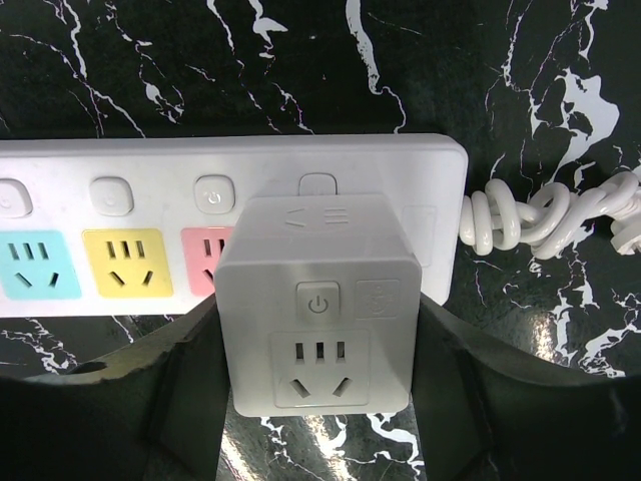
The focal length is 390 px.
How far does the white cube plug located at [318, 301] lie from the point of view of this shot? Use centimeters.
11.3 centimeters
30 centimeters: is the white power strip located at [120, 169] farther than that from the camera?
No
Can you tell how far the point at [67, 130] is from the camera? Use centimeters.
17.5 centimeters
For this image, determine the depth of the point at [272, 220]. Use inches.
5.3 inches
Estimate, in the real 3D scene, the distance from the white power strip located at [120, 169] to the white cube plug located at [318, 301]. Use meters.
0.100 meters
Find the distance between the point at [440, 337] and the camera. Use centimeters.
9.9 centimeters
